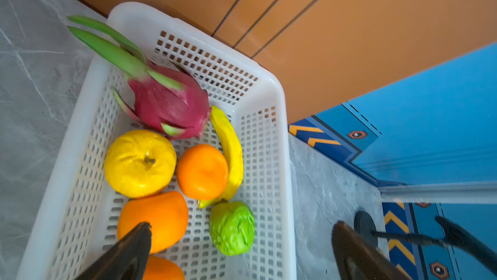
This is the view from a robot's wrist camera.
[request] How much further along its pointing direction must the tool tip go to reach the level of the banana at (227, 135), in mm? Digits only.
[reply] 220
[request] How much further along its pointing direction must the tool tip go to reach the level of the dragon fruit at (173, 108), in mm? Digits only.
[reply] 151
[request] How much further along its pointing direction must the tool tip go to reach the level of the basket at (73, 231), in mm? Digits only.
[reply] 49
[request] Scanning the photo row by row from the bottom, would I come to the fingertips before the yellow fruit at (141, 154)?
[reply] yes
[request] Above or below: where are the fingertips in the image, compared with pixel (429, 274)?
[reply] above
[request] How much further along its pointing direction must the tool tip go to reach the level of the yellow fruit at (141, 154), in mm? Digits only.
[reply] 111
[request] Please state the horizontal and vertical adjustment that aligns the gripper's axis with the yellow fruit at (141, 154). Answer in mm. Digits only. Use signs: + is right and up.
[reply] -113, -34
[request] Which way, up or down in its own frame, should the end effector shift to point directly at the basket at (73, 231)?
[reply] down
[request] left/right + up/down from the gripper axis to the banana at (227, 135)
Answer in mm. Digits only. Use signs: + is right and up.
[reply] -27, -74
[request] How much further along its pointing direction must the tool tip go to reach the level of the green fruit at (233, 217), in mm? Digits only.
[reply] 114
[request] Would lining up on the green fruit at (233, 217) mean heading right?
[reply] no
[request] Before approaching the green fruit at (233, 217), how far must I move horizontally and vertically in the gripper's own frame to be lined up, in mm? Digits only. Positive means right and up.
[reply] -14, -133
